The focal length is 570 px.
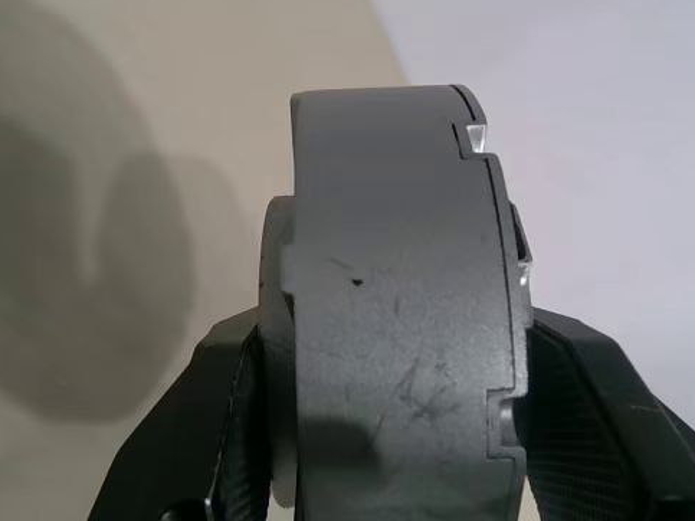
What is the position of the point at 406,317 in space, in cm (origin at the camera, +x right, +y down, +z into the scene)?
(0.7, 0.7, 7.3)

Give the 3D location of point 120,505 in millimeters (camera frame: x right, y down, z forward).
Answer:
(-24, 26, 60)

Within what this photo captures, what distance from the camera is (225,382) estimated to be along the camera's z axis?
0.229ft

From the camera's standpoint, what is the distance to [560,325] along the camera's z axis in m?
0.080

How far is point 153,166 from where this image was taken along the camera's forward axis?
0.644ft

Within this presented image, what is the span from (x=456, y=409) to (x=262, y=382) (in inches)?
1.04

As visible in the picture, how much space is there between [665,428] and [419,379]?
0.028 meters

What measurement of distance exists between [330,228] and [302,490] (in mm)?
34

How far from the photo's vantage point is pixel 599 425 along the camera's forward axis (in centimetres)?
6.5

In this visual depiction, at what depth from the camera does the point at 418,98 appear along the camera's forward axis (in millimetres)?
95

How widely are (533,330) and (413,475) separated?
2.6 centimetres

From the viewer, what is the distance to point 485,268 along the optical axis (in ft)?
0.251

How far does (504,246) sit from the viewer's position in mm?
78

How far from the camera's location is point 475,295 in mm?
75

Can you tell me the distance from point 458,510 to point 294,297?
0.035m

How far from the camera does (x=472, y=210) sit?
0.080 metres

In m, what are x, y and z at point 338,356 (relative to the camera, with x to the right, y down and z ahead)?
(-0.001, 0.012, 0.071)

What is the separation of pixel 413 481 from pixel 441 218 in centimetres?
3.5
